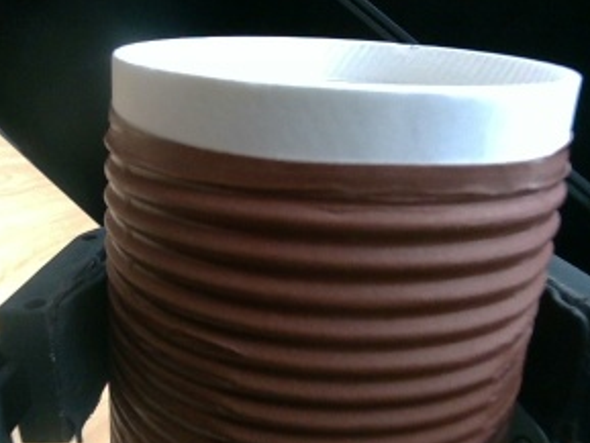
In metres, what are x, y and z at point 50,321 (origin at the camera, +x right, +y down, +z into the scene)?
(-0.036, 0.015, 0.061)

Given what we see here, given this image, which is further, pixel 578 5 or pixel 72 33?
pixel 72 33

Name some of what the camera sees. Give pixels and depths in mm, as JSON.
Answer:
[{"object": "corrugated wall", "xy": [331, 319], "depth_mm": 48}]

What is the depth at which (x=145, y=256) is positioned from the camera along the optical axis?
0.053 m

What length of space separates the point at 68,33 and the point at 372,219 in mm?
1205

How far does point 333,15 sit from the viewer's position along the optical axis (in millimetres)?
996

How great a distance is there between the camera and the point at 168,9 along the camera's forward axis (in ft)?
3.307

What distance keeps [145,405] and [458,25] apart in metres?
1.047

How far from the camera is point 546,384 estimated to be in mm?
74

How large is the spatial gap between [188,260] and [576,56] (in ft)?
3.518

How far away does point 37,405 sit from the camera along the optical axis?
2.55 inches

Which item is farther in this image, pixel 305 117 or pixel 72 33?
pixel 72 33

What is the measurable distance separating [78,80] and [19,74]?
0.512 ft

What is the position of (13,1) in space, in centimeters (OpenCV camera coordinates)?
(-66.9, -52.5, 99.4)

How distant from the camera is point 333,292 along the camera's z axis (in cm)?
4.8

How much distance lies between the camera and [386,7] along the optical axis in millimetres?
968

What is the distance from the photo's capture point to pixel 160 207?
0.051m

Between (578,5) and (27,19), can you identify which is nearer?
(578,5)
